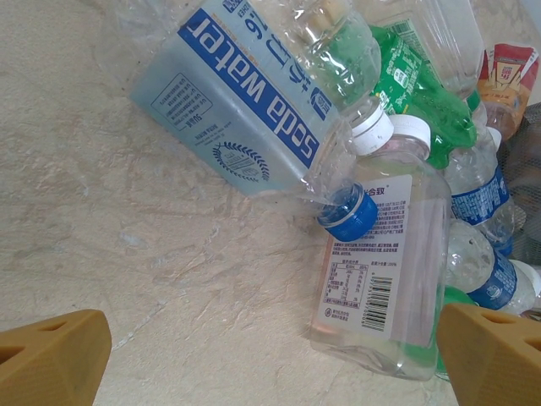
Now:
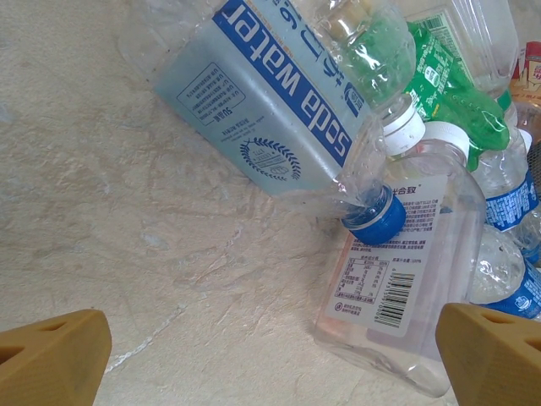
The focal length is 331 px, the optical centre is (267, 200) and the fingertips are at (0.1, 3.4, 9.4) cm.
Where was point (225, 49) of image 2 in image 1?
[191, 60]
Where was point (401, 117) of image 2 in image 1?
[369, 119]
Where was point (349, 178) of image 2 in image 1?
[316, 178]
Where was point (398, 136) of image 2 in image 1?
[367, 137]
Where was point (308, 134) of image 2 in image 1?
[274, 137]
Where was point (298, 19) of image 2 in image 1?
[264, 29]
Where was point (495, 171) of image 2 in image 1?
[466, 167]
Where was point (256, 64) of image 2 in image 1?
[221, 74]
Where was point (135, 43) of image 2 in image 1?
[109, 53]
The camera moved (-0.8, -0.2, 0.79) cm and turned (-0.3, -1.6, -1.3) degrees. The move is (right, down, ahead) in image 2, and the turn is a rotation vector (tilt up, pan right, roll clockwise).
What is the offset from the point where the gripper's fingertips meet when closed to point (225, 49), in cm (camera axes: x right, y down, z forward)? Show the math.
Same point in image 1: (191, 60)
Lens distortion: small
With the camera's turn undone = (191, 60) rotated by (0.3, 1.6, 1.3) degrees = (204, 57)
Shift in x = 204 - 225 = -21 px
Pixels from centre = 204 - 267 = -63 px
Depth = (focal length * move right - pixels from centre * move ahead) / shift = (331 * (-0.8) - (-63) * 0.79) / (-21) = (-264.8 - (-49.77)) / (-21) = -215.03 / (-21) = 10.2 cm
Right of the camera = (x - centre x) * depth / focal length = (225 - 267) * 10.2 / 331 = -1.3 cm
Down from the camera = (y - centre y) * depth / focal length = (49 - 200) * 10.2 / 331 = -4.7 cm
Offset = (right, down, depth) - fingertips = (-1.3, -4.7, 10.2) - (0.1, 3.4, 9.4) = (-1.4, -8.1, 0.8) cm
Would the fingertips close on that exact spot? no
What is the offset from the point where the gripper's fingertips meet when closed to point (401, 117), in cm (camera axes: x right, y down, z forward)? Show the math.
Same point in image 1: (369, 119)
Lens distortion: small
With the camera's turn undone = (369, 119) rotated by (0.3, 1.6, 1.3) degrees = (381, 119)
Shift in x = 381 - 401 = -20 px
Pixels from centre = 381 - 267 = 114 px
Depth = (focal length * move right - pixels from centre * move ahead) / shift = (331 * (-0.8) - 114 * 0.79) / (-20) = (-264.8 - 90.06) / (-20) = -354.86 / (-20) = 17.7 cm
Right of the camera = (x - centre x) * depth / focal length = (401 - 267) * 17.7 / 331 = 7.2 cm
Down from the camera = (y - centre y) * depth / focal length = (117 - 200) * 17.7 / 331 = -4.4 cm
Offset = (right, down, depth) - fingertips = (7.2, -4.4, 17.7) - (0.1, 3.4, 9.4) = (7.1, -7.8, 8.3) cm
Would the fingertips close on that exact spot? no
